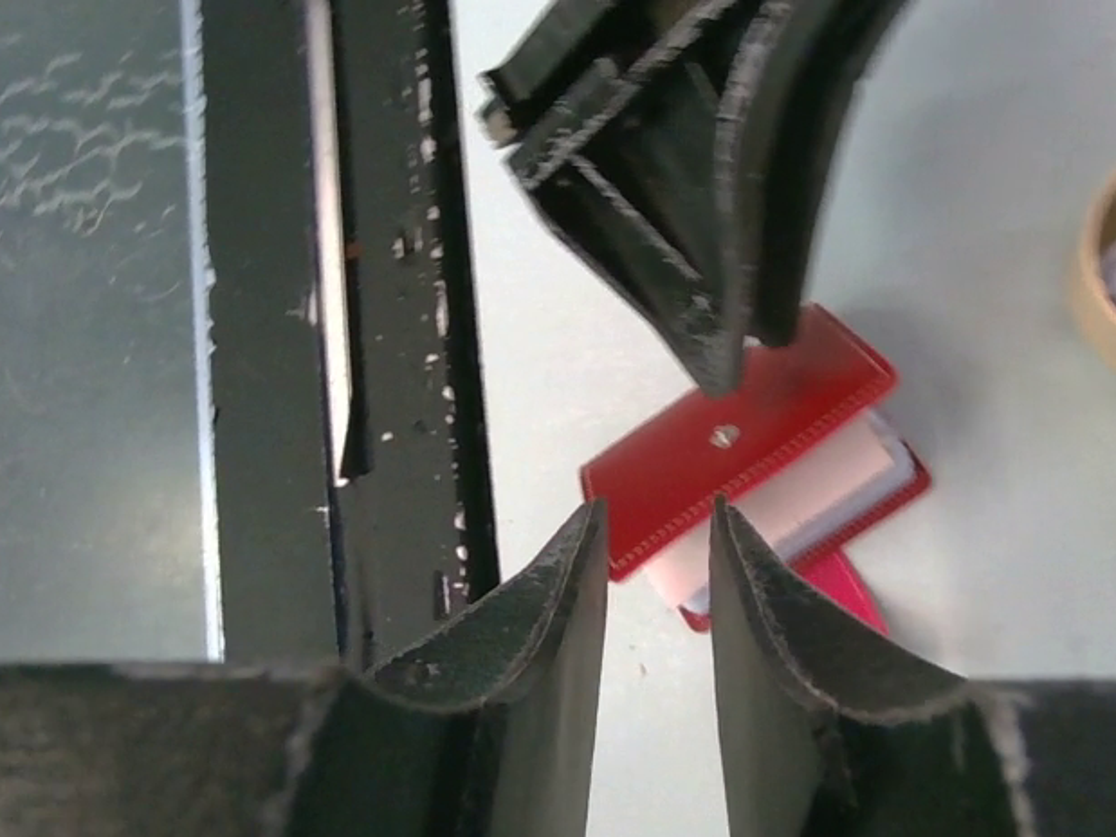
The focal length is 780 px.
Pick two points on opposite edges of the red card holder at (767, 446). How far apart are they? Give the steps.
Real span ≈ 7.4 cm
Edges: (695, 392), (815, 561)
Apparent span = √((815 − 695)² + (561 − 392)²) = 207 px
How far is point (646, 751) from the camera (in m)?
0.29
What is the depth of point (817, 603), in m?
0.10
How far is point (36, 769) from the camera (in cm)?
3.1
